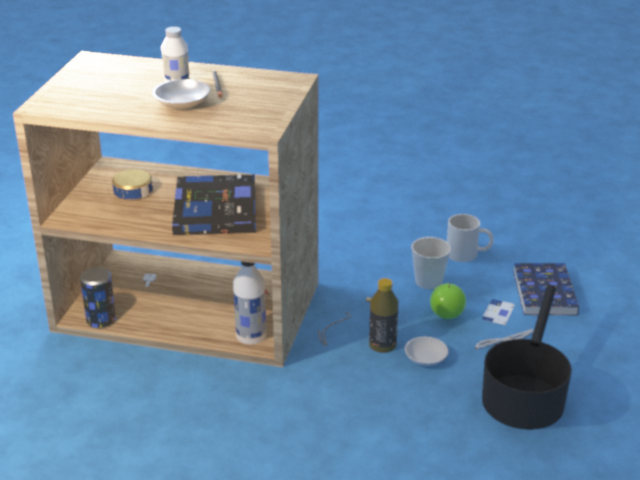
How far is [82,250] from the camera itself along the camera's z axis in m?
2.433

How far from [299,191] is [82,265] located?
575mm

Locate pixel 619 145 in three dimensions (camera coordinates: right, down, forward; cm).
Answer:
(86.8, -27.4, 311.4)

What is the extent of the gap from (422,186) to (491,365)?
2.734ft

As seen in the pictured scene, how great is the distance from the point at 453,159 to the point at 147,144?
34.77 inches

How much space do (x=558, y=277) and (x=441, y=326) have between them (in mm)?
328

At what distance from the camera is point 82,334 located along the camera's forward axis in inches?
92.20

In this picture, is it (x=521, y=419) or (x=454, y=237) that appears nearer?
(x=521, y=419)

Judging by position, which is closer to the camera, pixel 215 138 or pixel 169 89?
pixel 215 138

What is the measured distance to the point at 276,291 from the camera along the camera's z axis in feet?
7.070

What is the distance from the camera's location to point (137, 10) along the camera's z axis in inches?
159.45

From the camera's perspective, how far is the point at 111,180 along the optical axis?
7.802ft

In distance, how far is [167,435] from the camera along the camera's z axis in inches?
81.91

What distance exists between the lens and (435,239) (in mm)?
2509

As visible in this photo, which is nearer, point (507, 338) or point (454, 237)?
point (507, 338)

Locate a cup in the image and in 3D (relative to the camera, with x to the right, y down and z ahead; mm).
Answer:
[430, 261], at (251, 49, 2443)

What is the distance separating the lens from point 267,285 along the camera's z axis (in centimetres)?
248.0

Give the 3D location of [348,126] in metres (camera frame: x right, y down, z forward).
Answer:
(0.085, -0.340, 3.219)
